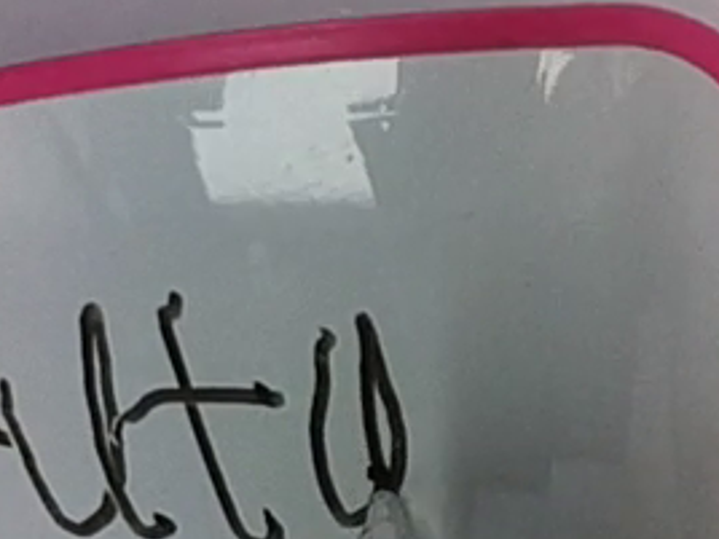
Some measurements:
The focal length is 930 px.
please estimate depth for point 588,181
In meters, please. Just the number.
0.117
Depth reading at point 452,508 (meters)? Just the number.
0.132
camera to point 462,325 distance pls
In meters, please. Just the number.
0.125
Along the viewing direction, how far away is point 698,124 (meters)? Just the number.
0.113
Report the depth value at point 379,387. In meters, please. Just the number.
0.128
From the viewpoint of this shot, is point 226,81 under 0.2 metres away? Answer yes or no.
Yes.
Measure how far point 698,124 and point 452,508 are from each other. In meters, please. Just the number.
0.065
Tell me the distance from the viewpoint to point 183,181. In meters, please. Just the number.
0.124
